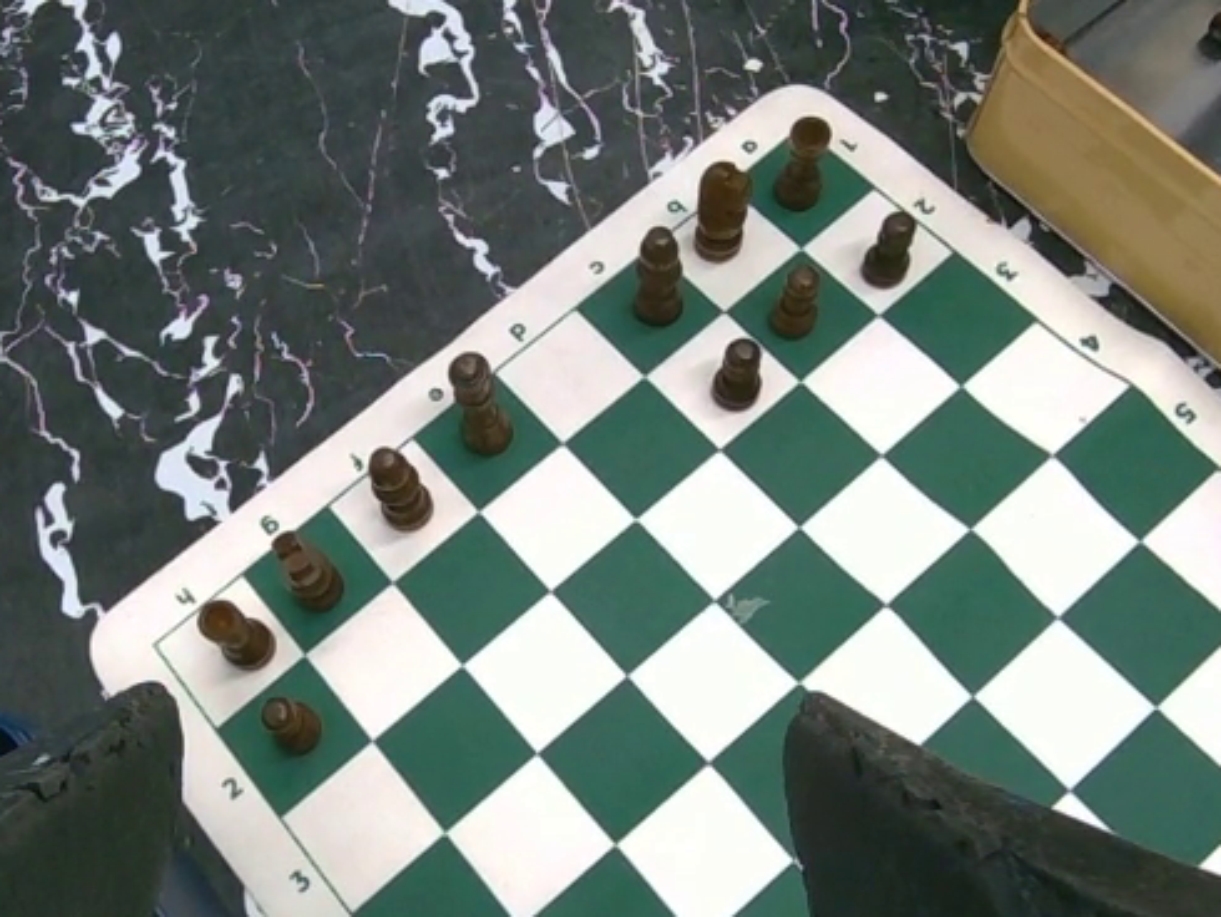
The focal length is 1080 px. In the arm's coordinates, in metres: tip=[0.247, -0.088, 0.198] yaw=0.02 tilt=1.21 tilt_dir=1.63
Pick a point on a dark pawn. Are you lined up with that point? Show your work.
Dark pawn: pixel (798, 185)
Where the gripper would land if it went straight down: (550, 845)
Error right in the picture ≈ 0.091 m
Error up in the picture ≈ 0.221 m
Picture right, in the arm's axes = (cos(yaw), sin(yaw)) = (cos(0.02), sin(0.02)) = (1.000, 0.020)
Picture up, in the arm's axes = (-sin(yaw), cos(yaw)) = (-0.020, 1.000)
Move = error right × picture right + error up × picture up = 0.091 × (1.000, 0.020) + 0.221 × (-0.020, 1.000) = (0.087, 0.223) m
New position = tip + move = (0.247, -0.088) + (0.087, 0.223) = (0.334, 0.135) m
Distance to move = √(0.087² + 0.223²) = 0.239 m
Lined up (within 0.02 m)? 0.239 ≥ 0.02, so no
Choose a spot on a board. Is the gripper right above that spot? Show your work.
Board: pixel (988, 536)
Where the gripper would land if it went straight down: (550, 845)
Error right in the picture ≈ 0.139 m
Error up in the picture ≈ 0.092 m
Picture right, in the arm's axes = (cos(yaw), sin(yaw)) = (cos(0.02), sin(0.02)) = (1.000, 0.020)
Picture up, in the arm's axes = (-sin(yaw), cos(yaw)) = (-0.020, 1.000)
Move = error right × picture right + error up × picture up = 0.139 × (1.000, 0.020) + 0.092 × (-0.020, 1.000) = (0.137, 0.095) m
New position = tip + move = (0.247, -0.088) + (0.137, 0.095) = (0.384, 0.007) m
Distance to move = √(0.137² + 0.095²) = 0.167 m
Lined up (within 0.02 m)? 0.167 ≥ 0.02, so no
